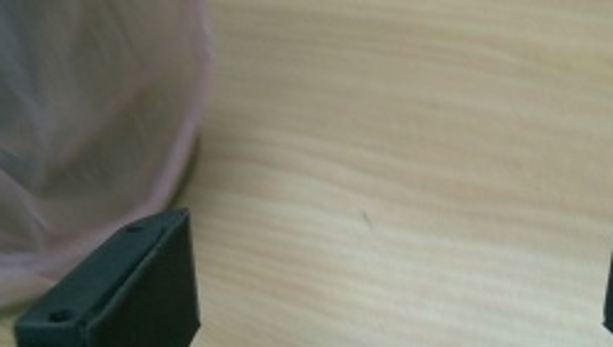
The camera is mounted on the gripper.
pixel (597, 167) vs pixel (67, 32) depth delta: 3.5 centimetres
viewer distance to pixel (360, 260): 20.8 centimetres
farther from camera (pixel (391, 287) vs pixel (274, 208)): Pixel (274, 208)
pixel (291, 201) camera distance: 23.6 centimetres
